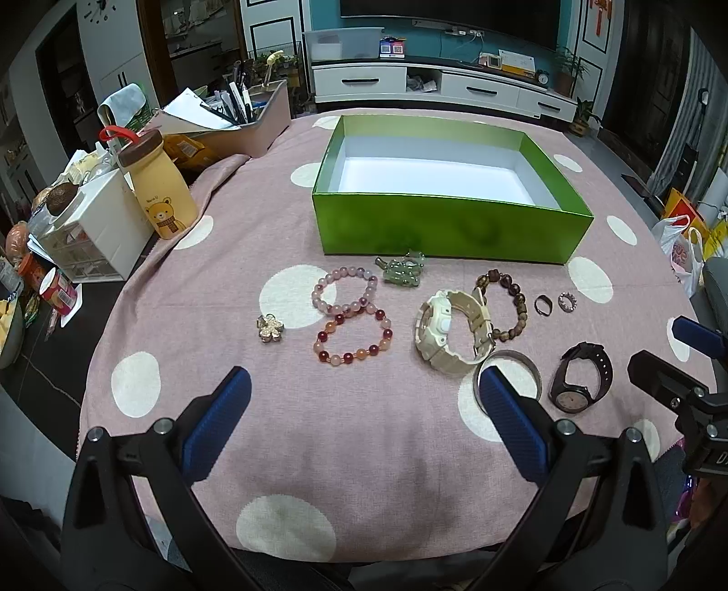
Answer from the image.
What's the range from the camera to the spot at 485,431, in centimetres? 17.2 centimetres or so.
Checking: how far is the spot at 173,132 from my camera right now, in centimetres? 29.7 centimetres, roughly.
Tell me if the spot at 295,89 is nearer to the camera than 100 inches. Yep
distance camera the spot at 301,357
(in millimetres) 213 millimetres from the camera.
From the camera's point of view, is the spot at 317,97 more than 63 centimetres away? Yep
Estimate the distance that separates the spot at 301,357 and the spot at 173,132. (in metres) They're about 0.381 metres apart.
